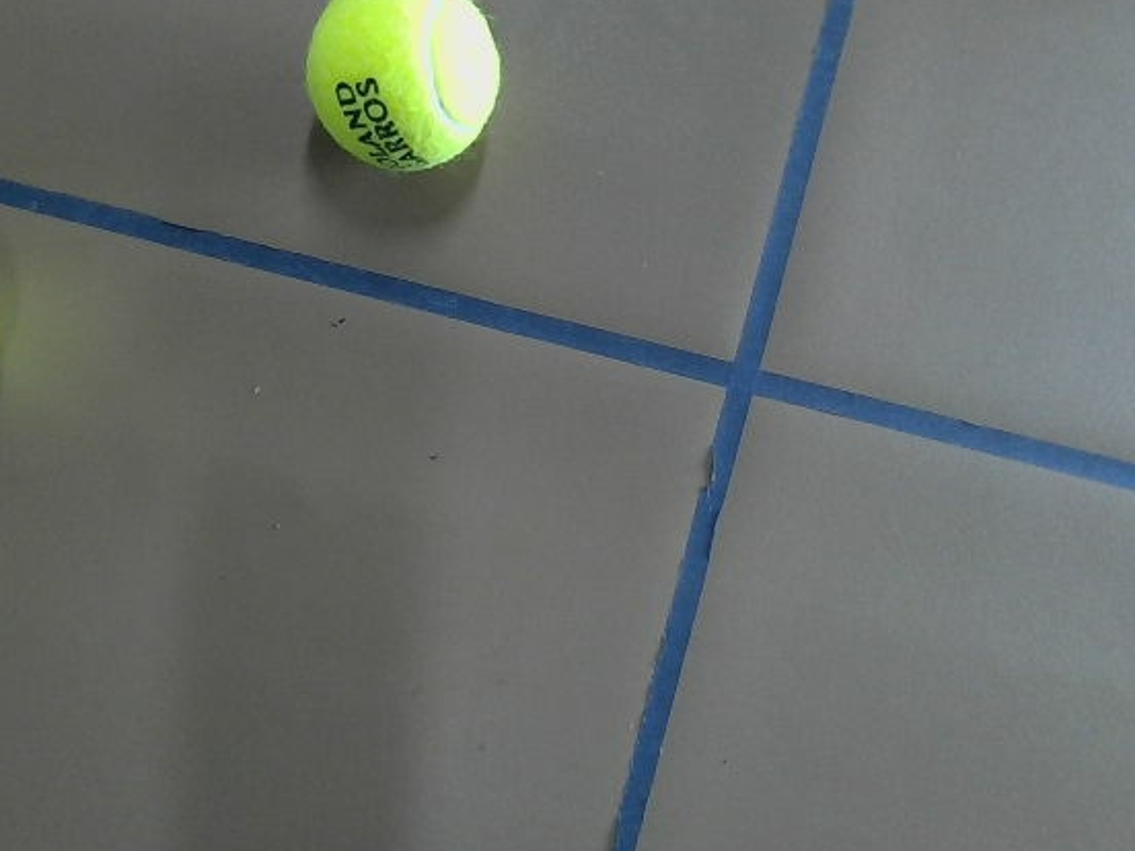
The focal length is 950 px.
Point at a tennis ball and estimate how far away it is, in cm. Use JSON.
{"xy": [401, 52], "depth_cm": 30.9}
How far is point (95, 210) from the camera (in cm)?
37.8
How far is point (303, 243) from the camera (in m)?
0.375
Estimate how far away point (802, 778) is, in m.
0.369
